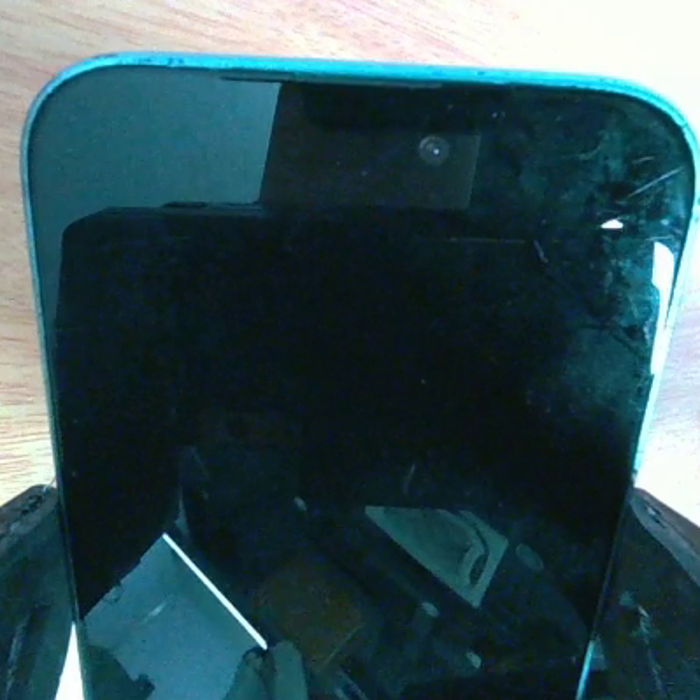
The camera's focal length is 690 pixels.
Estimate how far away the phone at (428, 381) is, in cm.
8.2
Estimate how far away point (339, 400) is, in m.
0.083
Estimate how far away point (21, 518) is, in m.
0.084
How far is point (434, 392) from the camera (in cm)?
8.3
